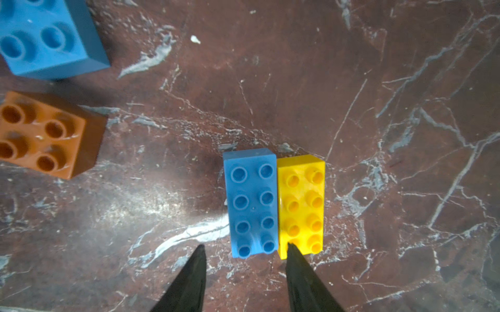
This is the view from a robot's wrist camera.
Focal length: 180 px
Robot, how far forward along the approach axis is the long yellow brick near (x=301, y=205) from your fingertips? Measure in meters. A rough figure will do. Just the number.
0.03

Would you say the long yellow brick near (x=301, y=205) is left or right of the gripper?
right

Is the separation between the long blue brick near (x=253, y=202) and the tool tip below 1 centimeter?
No

